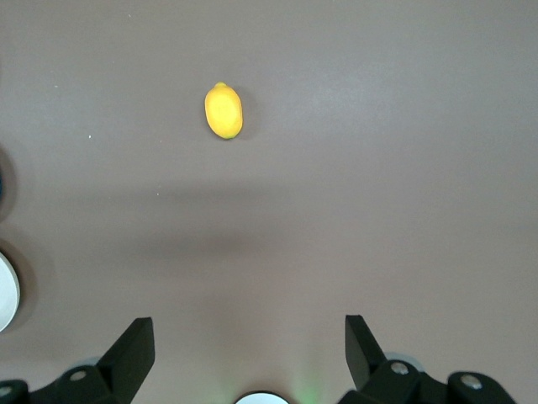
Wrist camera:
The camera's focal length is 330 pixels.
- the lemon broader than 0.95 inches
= yes
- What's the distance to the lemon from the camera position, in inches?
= 20.4
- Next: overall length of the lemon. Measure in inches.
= 3.6
